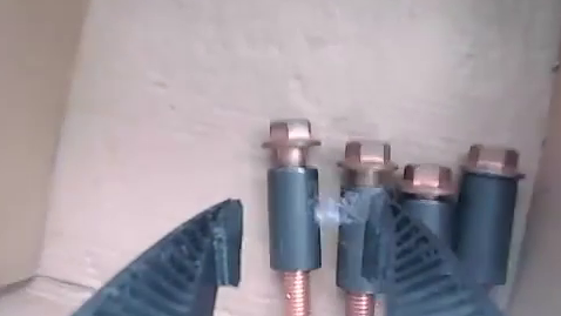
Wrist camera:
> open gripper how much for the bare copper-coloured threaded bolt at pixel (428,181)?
1.1cm
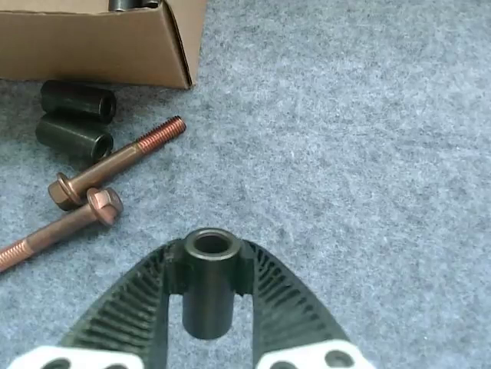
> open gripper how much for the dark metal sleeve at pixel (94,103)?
1.5cm
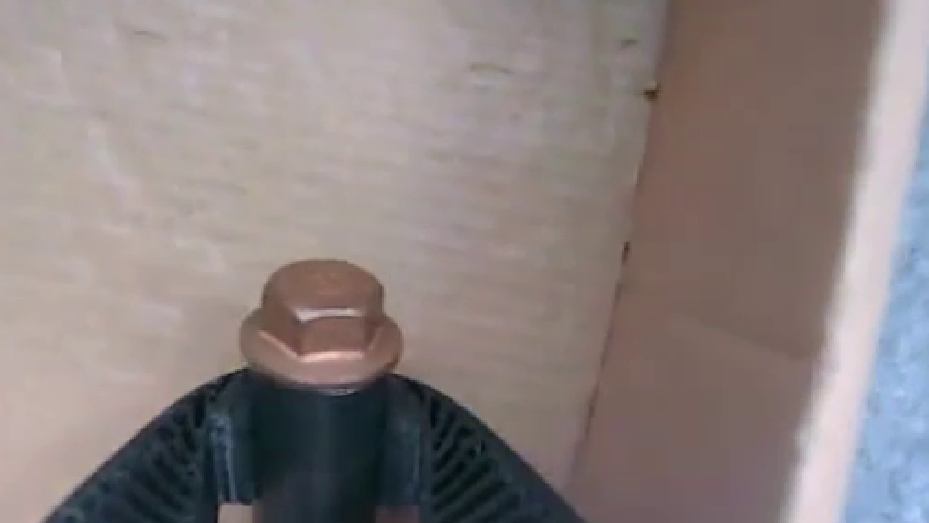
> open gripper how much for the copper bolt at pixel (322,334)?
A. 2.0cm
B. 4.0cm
A
